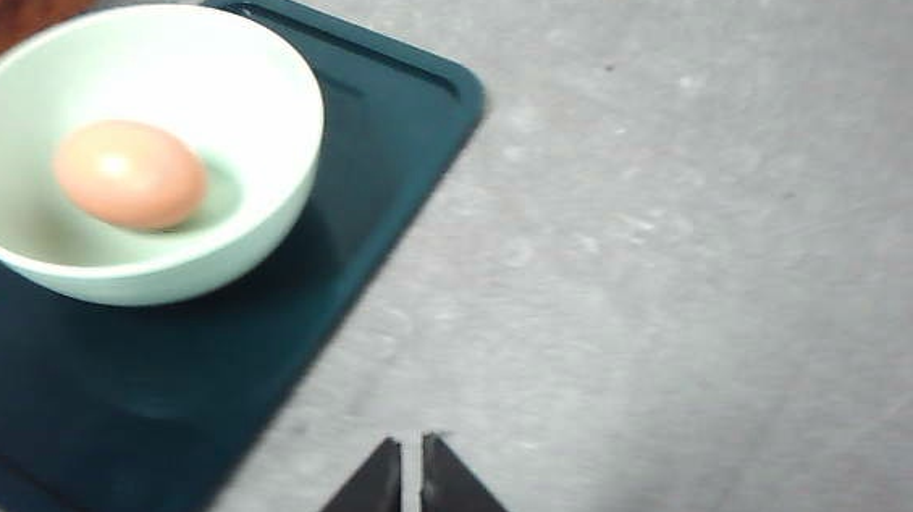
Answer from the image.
1. Edge to edge, how wide is the egg seen at (130, 173)?
1.6 in
2. What's the range from the camera to the egg seen at (130, 173)?
10.7 in
